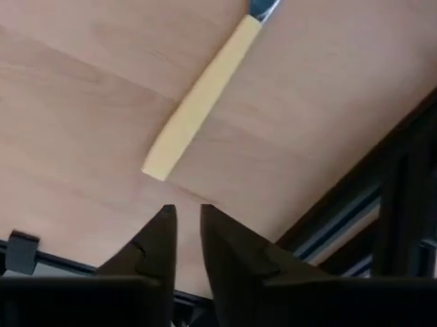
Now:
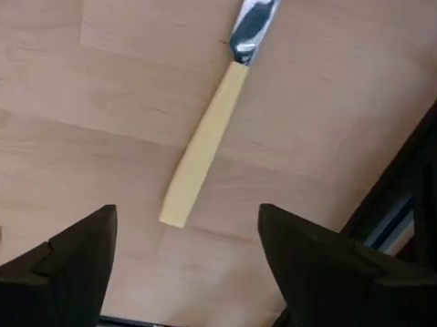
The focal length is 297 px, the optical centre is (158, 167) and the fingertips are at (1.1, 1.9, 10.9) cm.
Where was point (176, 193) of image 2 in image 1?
[163, 145]
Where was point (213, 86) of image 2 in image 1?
[222, 39]
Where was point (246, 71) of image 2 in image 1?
[258, 29]
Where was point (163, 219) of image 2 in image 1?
[146, 170]
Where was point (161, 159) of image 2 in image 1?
[153, 109]
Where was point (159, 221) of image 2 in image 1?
[141, 172]
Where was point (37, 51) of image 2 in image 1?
out of view
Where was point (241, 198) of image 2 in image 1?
[224, 161]
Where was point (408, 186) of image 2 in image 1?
[382, 173]
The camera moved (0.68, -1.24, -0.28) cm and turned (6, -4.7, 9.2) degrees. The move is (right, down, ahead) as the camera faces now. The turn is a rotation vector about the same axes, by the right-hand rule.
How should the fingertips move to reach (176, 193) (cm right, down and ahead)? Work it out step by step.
In image 1: (163, 145)
Lens distortion: small
Corrected for the turn = (163, 145) rotated by (-6, 4.7, -9.2) degrees = (186, 174)
Parallax in y = 174 - 193 = -19 px
Pixels from centre = 174 - 167 = 7 px
Depth = (focal length * move down - pixels from centre * move ahead) / parallax = (297 * (-1.24) - 7 * (-0.28)) / (-19) = (-368.28 - (-1.96)) / (-19) = -366.32 / (-19) = 19.3 cm
Right of the camera = (x - centre x) * depth / focal length = (176 - 158) * 19.3 / 297 = 1.2 cm
Down from the camera = (y - centre y) * depth / focal length = (193 - 167) * 19.3 / 297 = 1.7 cm
From the fingertips = (right, down, depth) - fingertips = (1.2, 1.7, 19.3) - (1.1, 1.9, 10.9) = (0.1, -0.2, 8.4) cm
Between the fingers? no
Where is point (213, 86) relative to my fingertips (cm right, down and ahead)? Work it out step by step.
In image 1: (222, 39)
Lens distortion: small
Corrected for the turn = (222, 39) rotated by (-6, 4.7, -9.2) degrees = (226, 62)
Parallax in y = 62 - 86 = -24 px
Pixels from centre = 62 - 167 = -105 px
Depth = (focal length * move down - pixels from centre * move ahead) / parallax = (297 * (-1.24) - (-105) * (-0.28)) / (-24) = (-368.28 - 29.4) / (-24) = -397.68 / (-24) = 16.6 cm
Right of the camera = (x - centre x) * depth / focal length = (213 - 158) * 16.6 / 297 = 3.1 cm
Down from the camera = (y - centre y) * depth / focal length = (86 - 167) * 16.6 / 297 = -4.5 cm
From the fingertips = (right, down, depth) - fingertips = (3.1, -4.5, 16.6) - (1.1, 1.9, 10.9) = (2.0, -6.4, 5.7) cm
Between the fingers? no
